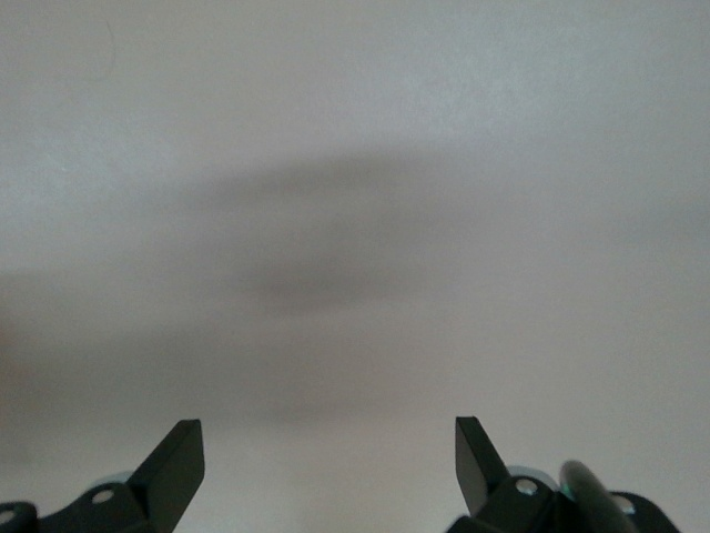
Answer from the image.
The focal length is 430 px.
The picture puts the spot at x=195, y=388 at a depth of 48.1cm.
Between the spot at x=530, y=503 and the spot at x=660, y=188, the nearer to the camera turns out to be the spot at x=530, y=503.
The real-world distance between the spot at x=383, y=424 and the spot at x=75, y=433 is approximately 37.6cm.
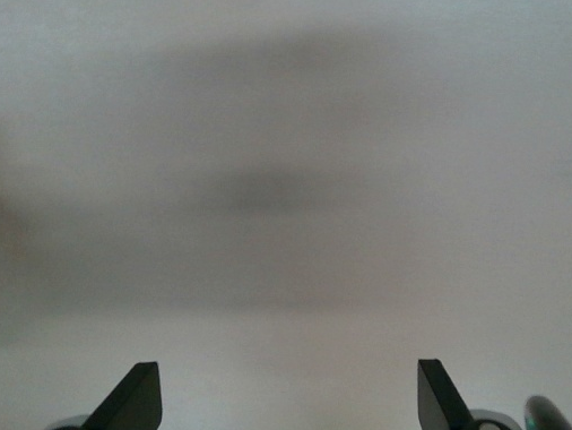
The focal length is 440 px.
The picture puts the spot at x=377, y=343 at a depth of 44.9cm.
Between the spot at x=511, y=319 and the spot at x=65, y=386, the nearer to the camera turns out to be the spot at x=511, y=319.
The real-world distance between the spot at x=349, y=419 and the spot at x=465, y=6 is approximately 43.8cm.
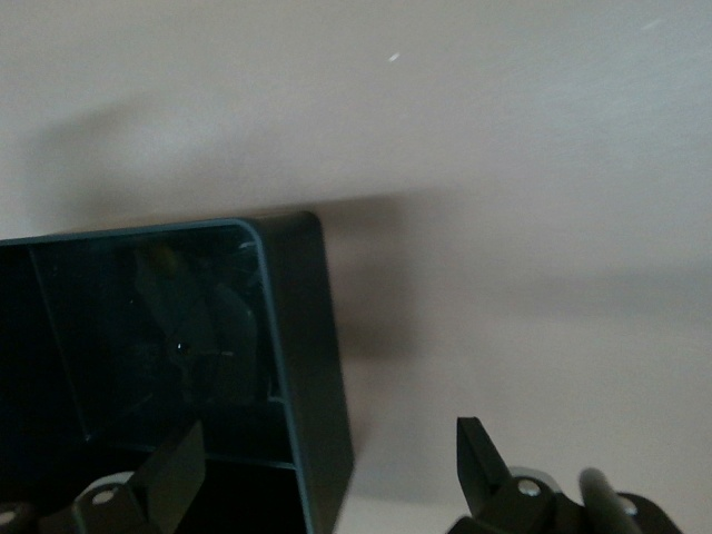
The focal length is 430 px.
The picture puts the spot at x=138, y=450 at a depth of 40.1cm.
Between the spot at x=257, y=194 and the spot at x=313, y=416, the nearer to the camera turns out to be the spot at x=313, y=416.
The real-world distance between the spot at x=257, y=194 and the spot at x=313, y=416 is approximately 16.7cm.
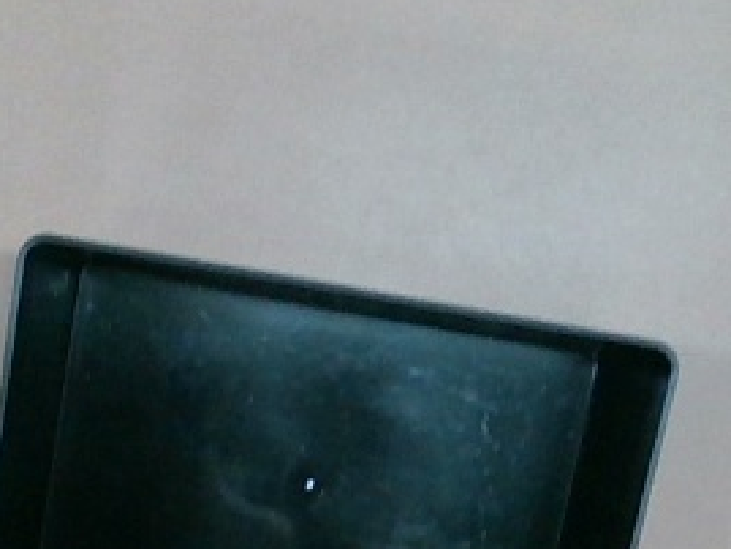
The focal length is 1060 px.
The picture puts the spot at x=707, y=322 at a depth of 61.5cm.
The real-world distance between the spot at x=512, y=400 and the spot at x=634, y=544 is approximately 11.7cm.
